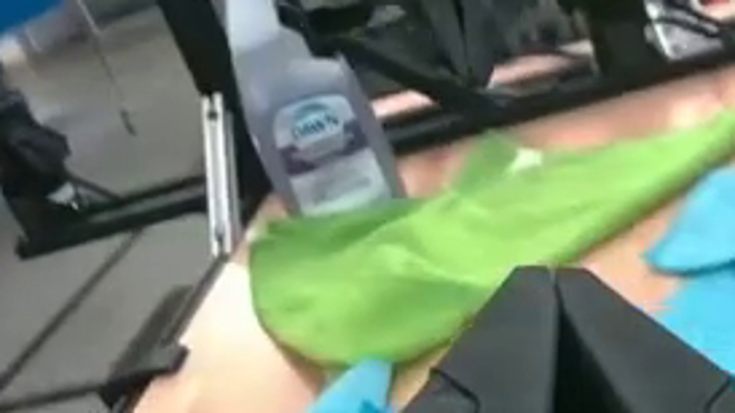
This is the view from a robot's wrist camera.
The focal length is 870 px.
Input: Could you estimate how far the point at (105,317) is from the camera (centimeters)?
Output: About 307.2 cm.
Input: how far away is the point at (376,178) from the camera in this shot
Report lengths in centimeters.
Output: About 65.4 cm.
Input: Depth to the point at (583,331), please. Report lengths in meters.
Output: About 0.085 m.
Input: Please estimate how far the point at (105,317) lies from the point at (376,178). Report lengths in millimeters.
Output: About 2599 mm.
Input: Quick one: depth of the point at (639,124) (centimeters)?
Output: About 66.2 cm.
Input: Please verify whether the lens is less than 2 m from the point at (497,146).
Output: Yep.
